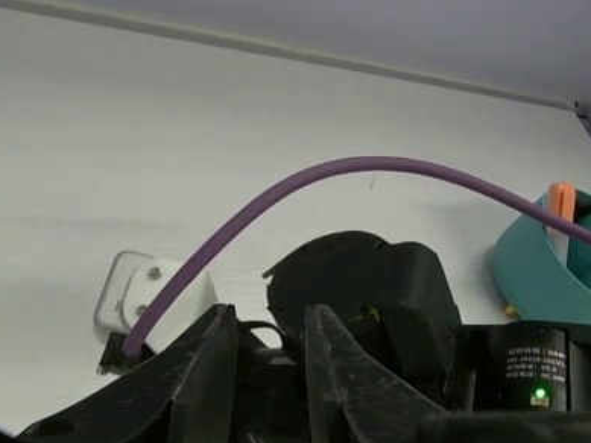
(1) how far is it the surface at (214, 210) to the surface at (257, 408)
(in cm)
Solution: 27.0 cm.
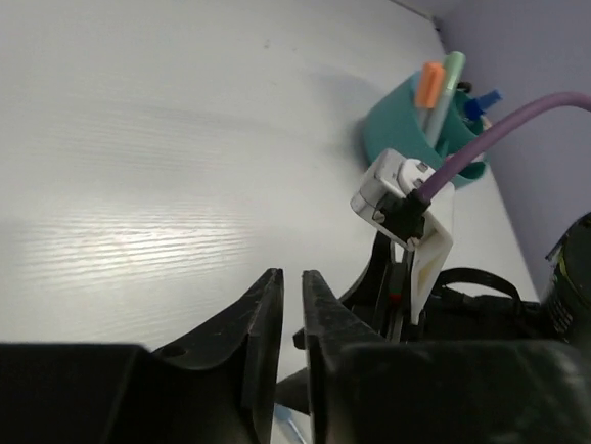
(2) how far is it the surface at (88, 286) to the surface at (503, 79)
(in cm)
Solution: 79.2 cm.
